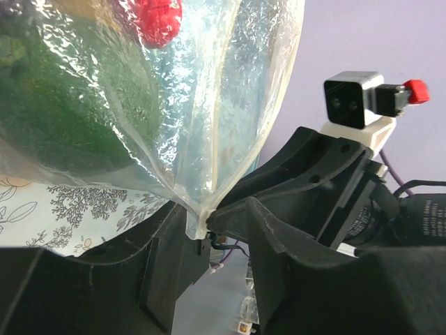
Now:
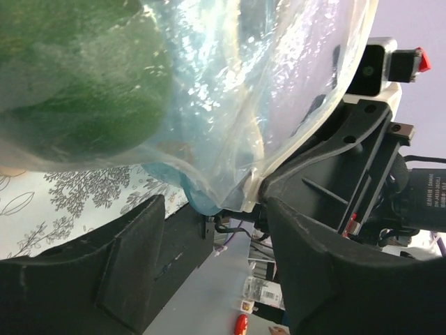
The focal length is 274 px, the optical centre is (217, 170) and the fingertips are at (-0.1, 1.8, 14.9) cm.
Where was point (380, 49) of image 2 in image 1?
[358, 86]
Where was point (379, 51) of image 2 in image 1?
[358, 87]
